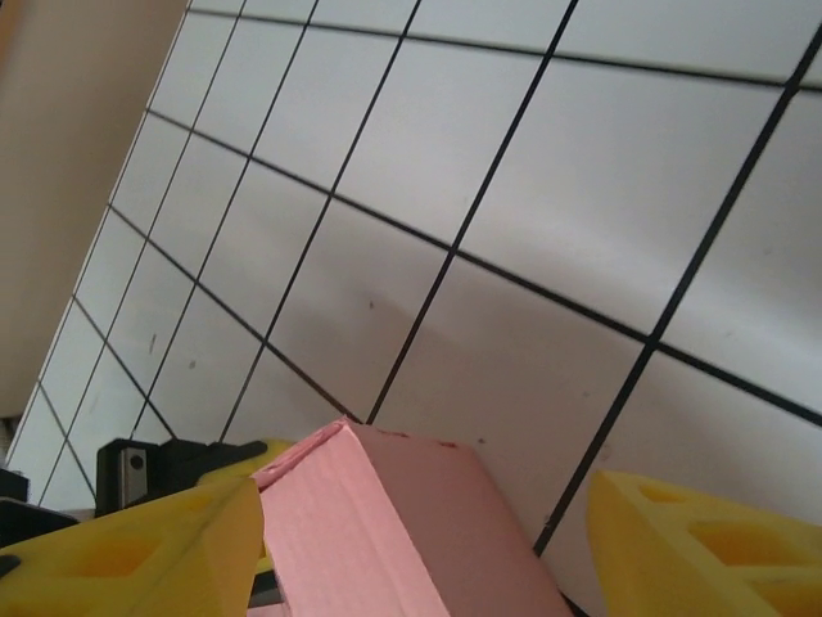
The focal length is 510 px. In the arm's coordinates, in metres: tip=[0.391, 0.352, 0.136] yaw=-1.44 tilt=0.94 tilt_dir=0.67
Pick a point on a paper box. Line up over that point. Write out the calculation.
Paper box: at (389, 523)
Where the gripper would land: (606, 483)
Gap right in the image ≈ -0.027 m
Gap up in the image ≈ -0.007 m
Image right, in the arm's axes = (cos(yaw), sin(yaw)) = (cos(-1.44), sin(-1.44)) = (0.130, -0.991)
Image up, in the arm's axes = (-sin(yaw), cos(yaw)) = (0.991, 0.130)
Move = gap right × image right + gap up × image up = -0.027 × (0.130, -0.991) + (-0.007) × (0.991, 0.130) = (-0.010, 0.026) m
New position = tip + move = (0.391, 0.352) + (-0.010, 0.026) = (0.381, 0.378) m
Length of the move = √((-0.010)² + 0.026²) = 0.028 m
Lined up before the move (within 0.02 m)? 0.028 ≥ 0.02, so no
